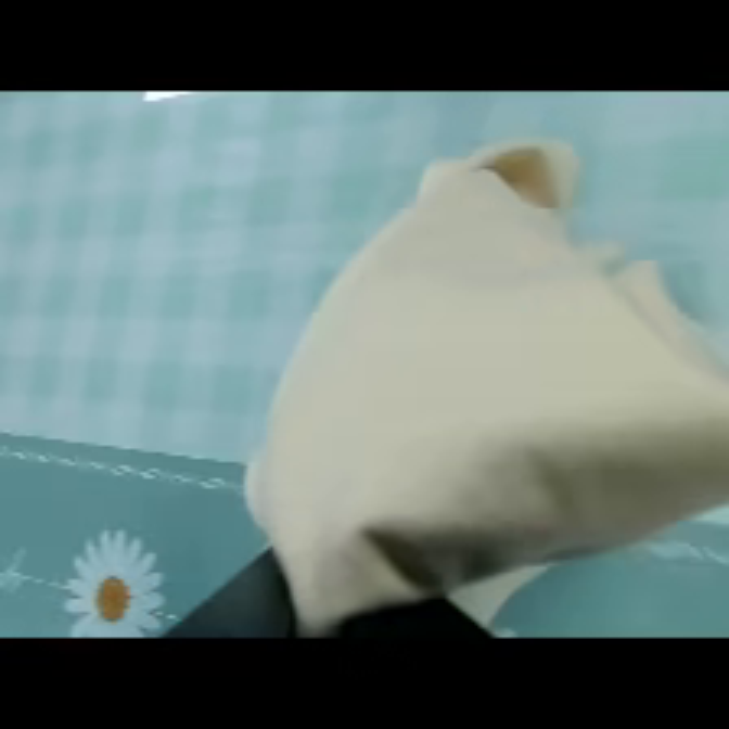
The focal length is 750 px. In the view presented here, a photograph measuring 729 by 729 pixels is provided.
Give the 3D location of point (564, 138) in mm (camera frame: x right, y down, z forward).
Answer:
(162, -174, 487)

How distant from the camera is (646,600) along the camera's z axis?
17.29 inches

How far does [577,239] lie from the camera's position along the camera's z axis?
47.8 cm

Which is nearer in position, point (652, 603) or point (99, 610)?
point (652, 603)

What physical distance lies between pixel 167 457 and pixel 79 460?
4.47 inches

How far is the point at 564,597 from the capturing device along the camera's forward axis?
463mm

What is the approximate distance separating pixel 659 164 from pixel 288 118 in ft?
0.969

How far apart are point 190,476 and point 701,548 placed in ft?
1.275

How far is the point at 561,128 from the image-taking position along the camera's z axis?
19.21 inches

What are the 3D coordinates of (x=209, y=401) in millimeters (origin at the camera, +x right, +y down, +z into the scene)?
(-90, -3, 631)

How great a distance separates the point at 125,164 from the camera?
2.357 feet

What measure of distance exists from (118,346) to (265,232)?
188 millimetres

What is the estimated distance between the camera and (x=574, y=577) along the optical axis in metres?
0.461

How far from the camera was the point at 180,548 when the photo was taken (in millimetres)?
634

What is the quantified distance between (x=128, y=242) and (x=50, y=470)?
0.235 meters

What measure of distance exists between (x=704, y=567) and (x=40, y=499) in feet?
1.906

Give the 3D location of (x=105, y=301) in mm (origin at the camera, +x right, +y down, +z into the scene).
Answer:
(-203, -100, 719)

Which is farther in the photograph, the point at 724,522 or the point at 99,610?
the point at 99,610

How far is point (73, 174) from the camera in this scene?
76.0cm

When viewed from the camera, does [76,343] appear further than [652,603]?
Yes

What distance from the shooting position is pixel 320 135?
1.953 ft
